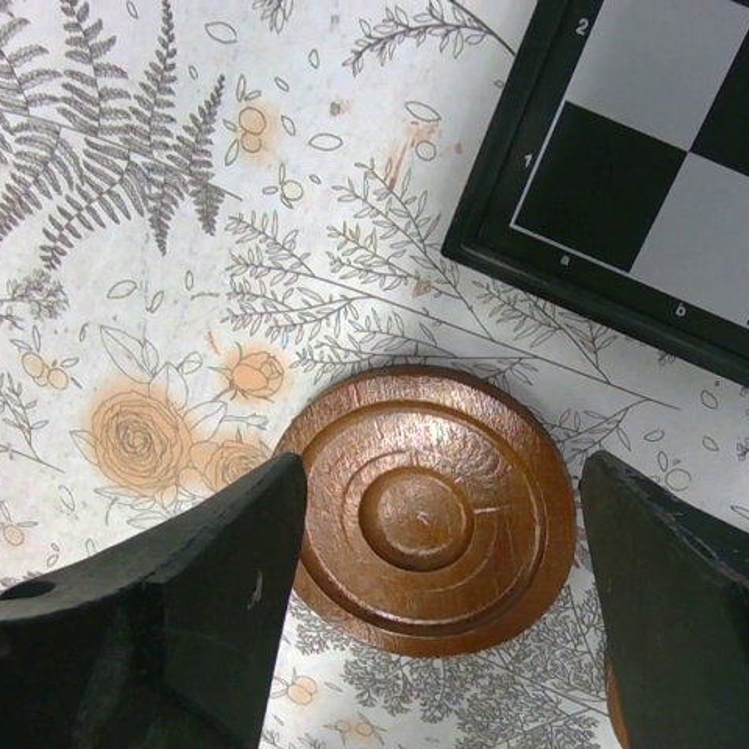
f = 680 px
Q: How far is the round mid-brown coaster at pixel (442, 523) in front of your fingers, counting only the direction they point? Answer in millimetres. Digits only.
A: 32
